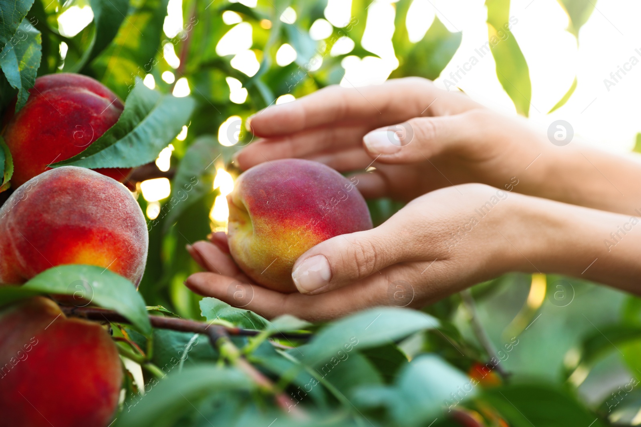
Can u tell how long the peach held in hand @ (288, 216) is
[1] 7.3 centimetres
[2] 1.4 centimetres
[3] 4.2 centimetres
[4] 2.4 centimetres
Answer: [1] 7.3 centimetres
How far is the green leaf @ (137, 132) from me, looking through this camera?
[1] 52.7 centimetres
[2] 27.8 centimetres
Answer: [2] 27.8 centimetres
